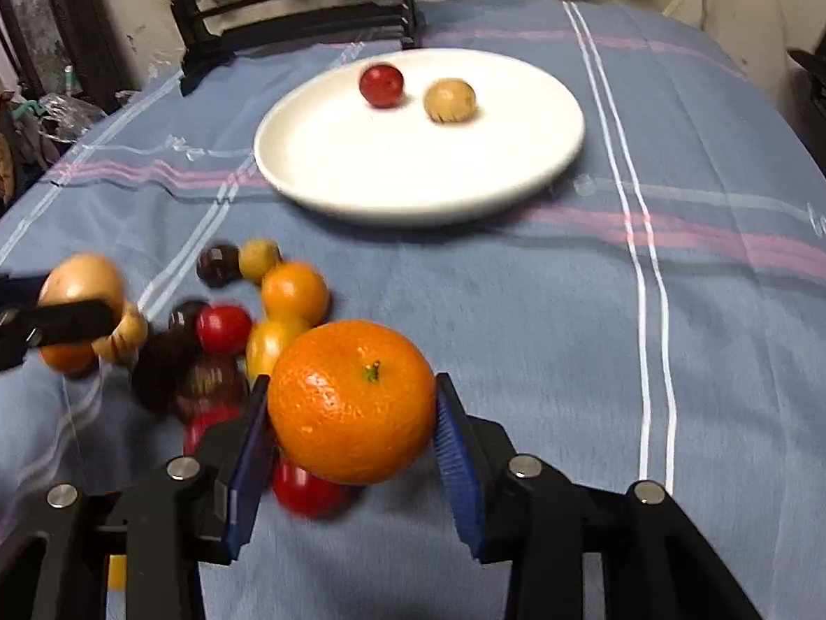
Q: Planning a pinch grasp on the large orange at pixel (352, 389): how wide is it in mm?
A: 43 millimeters
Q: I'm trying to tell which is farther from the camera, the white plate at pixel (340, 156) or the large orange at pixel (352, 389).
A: the white plate
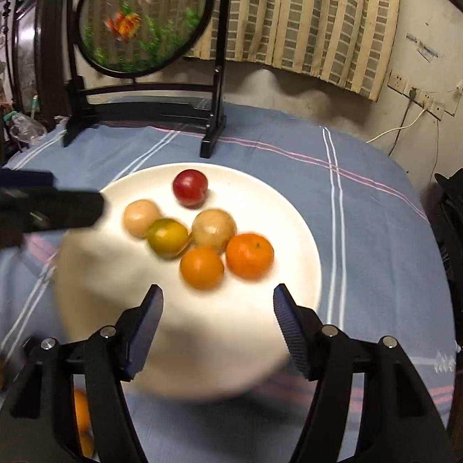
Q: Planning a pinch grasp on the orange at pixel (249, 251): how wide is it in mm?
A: 42 millimeters
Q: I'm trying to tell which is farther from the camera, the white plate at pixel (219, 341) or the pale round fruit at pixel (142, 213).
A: the pale round fruit
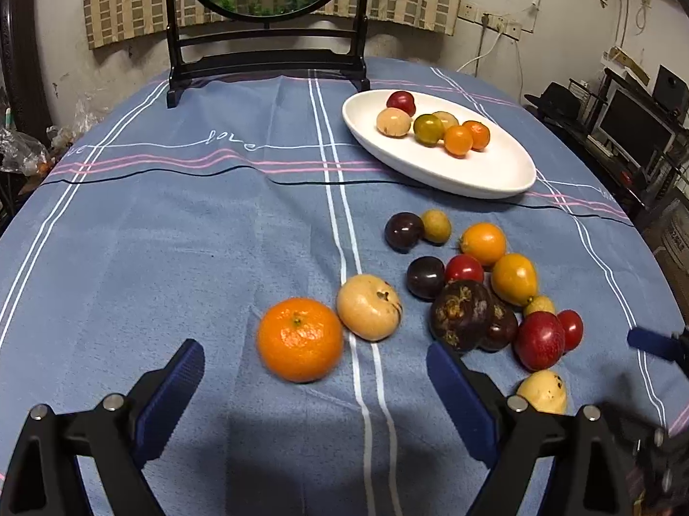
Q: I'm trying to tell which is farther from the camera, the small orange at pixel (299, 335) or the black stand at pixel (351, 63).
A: the black stand
